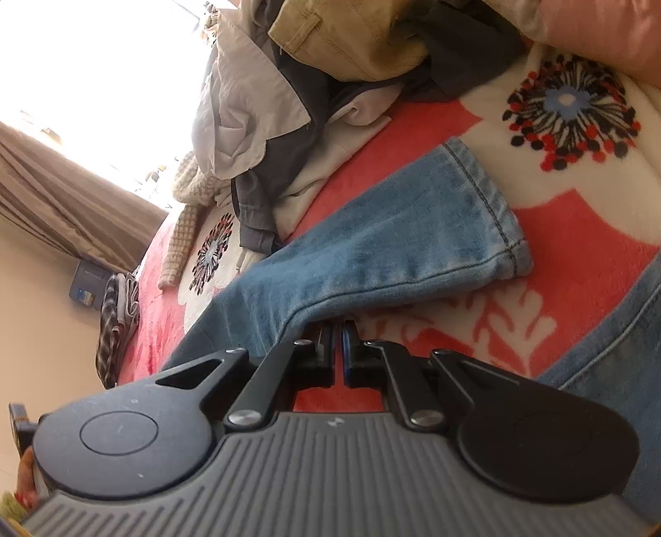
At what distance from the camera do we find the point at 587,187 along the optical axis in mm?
124

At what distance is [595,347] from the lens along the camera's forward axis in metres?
0.094

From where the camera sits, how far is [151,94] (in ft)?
7.530

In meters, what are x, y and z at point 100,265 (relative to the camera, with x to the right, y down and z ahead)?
(-1.366, -0.047, 1.391)

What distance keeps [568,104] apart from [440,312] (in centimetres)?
18.1

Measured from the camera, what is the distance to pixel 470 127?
209 millimetres

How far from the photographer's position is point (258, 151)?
0.331m

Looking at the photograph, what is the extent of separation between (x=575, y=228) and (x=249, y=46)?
39.2 cm

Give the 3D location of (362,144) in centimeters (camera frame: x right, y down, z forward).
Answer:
(2.5, -13.0, 28.9)

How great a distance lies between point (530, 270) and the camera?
132 mm

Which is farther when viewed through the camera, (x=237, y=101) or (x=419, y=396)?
(x=237, y=101)

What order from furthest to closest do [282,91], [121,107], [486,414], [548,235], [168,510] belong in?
[121,107] > [282,91] > [548,235] > [486,414] > [168,510]

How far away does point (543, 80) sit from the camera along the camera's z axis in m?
0.171

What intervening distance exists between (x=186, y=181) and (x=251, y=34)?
329 millimetres

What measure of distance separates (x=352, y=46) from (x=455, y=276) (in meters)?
0.245

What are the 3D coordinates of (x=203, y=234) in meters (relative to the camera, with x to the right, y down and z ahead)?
(-0.246, -0.073, 0.526)

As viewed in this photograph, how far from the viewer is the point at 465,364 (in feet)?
0.272

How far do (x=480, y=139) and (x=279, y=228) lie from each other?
0.696 feet

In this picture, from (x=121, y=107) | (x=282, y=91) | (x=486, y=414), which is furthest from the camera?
(x=121, y=107)

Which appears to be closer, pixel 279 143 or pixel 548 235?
pixel 548 235

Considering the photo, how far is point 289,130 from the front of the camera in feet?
1.023

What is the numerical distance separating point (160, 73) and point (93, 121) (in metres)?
0.843

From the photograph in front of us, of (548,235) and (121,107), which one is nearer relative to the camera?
(548,235)
